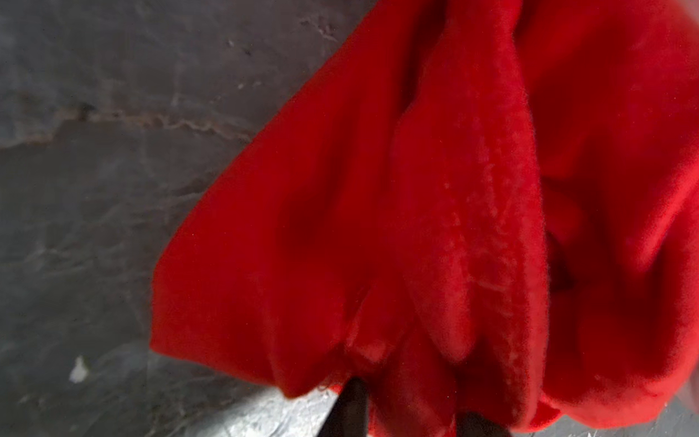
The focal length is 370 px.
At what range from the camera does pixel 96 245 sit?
80mm

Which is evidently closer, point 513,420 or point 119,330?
point 513,420

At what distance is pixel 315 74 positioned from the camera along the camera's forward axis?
0.081m

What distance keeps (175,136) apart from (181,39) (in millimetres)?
18

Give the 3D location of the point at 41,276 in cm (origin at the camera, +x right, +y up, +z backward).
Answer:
(-5.3, -0.9, -7.8)

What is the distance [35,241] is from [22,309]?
12mm

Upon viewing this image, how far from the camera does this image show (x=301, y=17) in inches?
3.40

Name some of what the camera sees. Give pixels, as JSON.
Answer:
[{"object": "cloth", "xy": [458, 196]}]

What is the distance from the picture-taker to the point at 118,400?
0.088 meters

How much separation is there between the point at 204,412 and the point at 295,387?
3.1 centimetres

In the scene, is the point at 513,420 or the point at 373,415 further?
the point at 373,415

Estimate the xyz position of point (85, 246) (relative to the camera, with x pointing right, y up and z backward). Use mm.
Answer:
(-48, -4, -79)

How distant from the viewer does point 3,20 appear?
68 mm

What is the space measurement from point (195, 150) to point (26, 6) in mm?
32

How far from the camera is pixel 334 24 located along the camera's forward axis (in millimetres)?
89

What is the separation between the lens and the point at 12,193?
7.3 cm

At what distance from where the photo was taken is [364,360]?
0.082 meters
